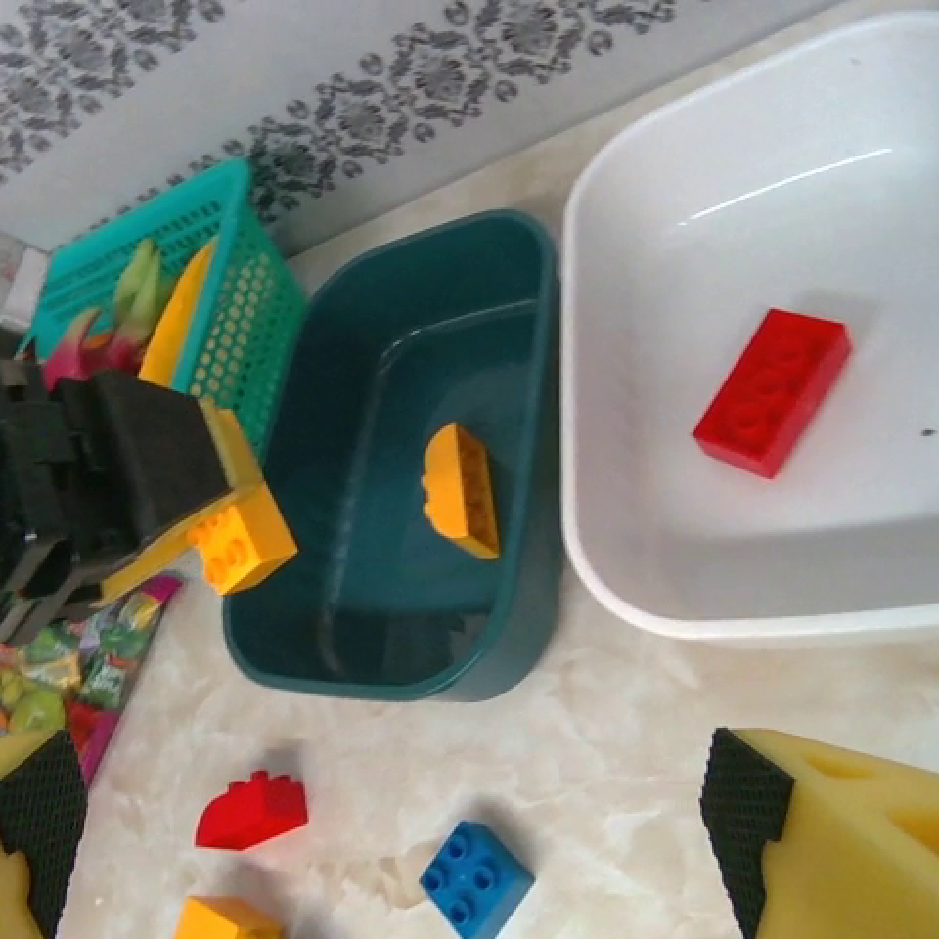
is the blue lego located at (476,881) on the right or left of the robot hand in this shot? right
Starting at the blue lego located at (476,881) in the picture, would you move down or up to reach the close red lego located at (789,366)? up
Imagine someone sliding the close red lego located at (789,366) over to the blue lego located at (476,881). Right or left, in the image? left
